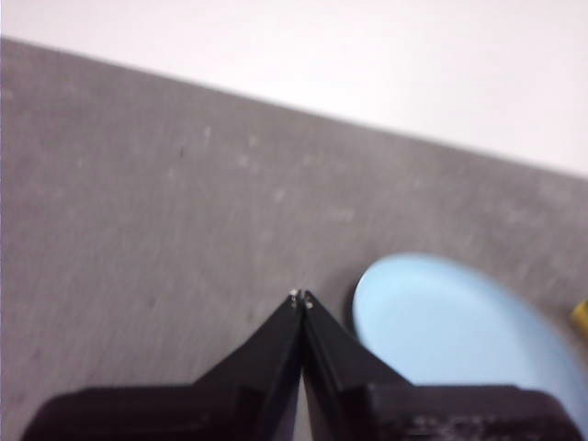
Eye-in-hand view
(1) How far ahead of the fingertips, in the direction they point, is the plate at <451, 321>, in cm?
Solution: 21.1 cm
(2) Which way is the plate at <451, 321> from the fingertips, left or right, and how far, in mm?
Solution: right by 137 mm
